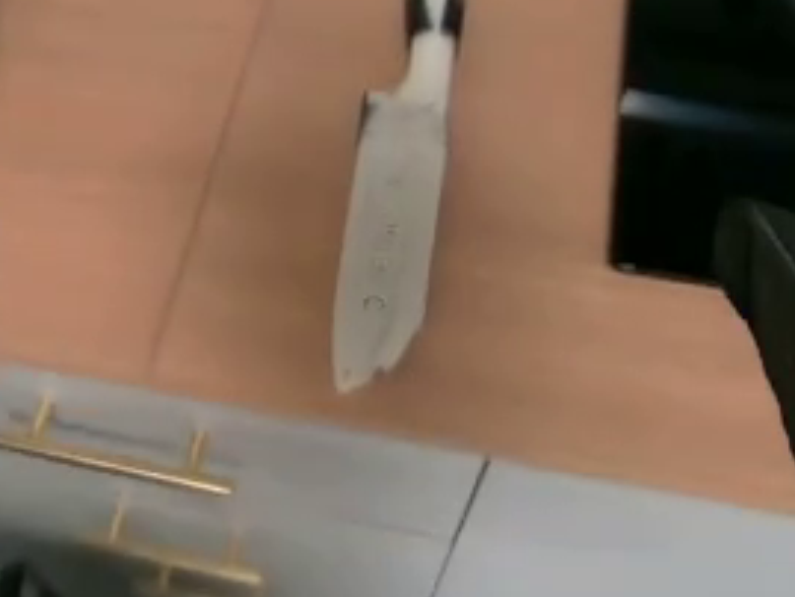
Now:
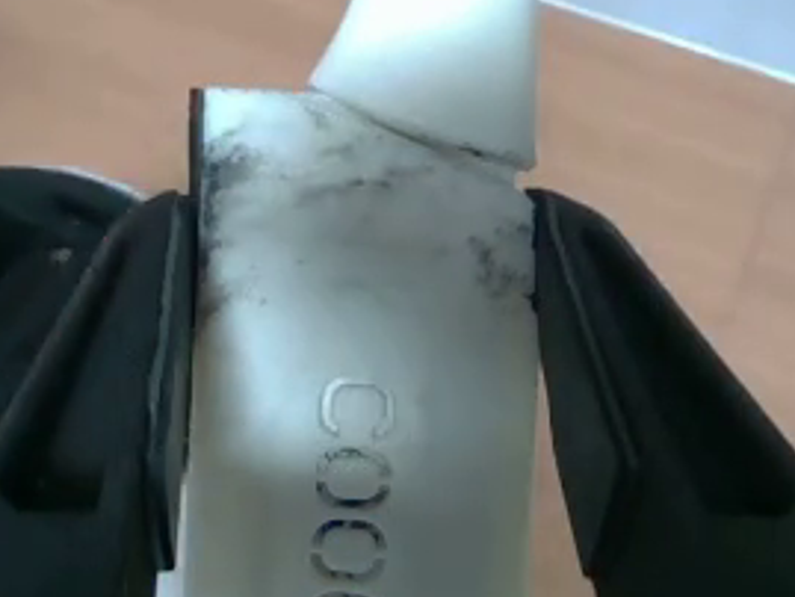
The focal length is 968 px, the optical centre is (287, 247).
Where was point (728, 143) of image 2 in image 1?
out of view
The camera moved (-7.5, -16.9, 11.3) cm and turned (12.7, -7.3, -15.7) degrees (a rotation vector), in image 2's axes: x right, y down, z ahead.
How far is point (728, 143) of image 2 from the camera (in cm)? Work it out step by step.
In image 1: out of view, so can't triangulate
Estimated depth ≈ 62.5 cm
